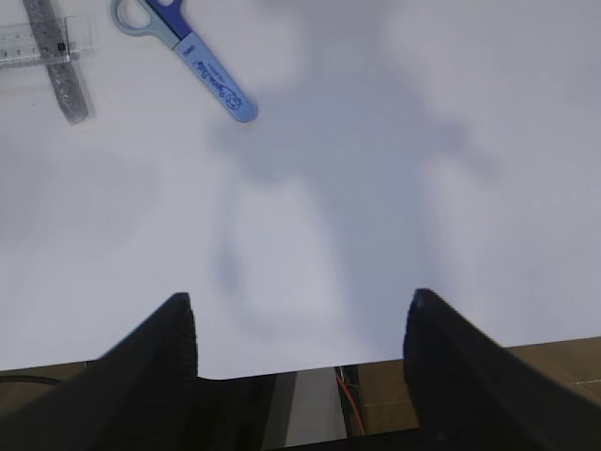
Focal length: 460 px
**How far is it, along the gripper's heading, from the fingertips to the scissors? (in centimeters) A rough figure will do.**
about 24cm

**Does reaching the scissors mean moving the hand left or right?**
left

